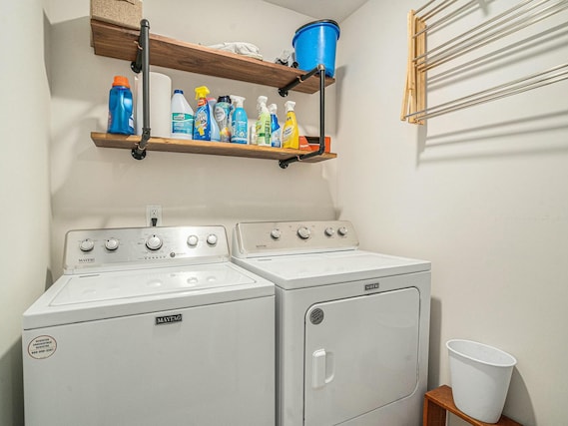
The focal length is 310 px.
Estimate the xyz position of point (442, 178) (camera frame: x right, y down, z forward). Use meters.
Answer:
(0.78, -0.17, 1.52)

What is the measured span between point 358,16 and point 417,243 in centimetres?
154

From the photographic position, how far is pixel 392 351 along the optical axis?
1.36 m

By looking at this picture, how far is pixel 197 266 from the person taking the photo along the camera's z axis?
152 cm

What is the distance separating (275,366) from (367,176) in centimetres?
129

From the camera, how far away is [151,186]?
1.73 metres

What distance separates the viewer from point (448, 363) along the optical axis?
149cm

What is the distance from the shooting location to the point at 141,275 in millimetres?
1333

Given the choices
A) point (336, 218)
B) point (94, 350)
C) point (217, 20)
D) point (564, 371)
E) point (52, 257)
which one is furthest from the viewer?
point (336, 218)

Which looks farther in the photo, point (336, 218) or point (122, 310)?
point (336, 218)

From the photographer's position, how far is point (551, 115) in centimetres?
111

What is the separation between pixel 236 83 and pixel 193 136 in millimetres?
528

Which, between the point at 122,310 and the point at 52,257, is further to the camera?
the point at 52,257

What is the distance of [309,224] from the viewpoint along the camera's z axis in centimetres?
188

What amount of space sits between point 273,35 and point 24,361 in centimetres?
204

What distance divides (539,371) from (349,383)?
2.33 ft

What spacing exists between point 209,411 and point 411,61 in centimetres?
175

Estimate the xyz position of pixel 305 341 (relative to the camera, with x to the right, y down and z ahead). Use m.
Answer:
(0.08, 0.48, 1.18)

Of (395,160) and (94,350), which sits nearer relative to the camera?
(94,350)

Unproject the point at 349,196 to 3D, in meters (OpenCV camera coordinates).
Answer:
(0.46, -0.12, 2.15)

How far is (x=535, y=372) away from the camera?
116 cm

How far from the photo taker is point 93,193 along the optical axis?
162 centimetres

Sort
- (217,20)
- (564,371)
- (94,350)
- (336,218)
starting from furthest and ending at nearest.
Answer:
(336,218) > (217,20) > (564,371) > (94,350)
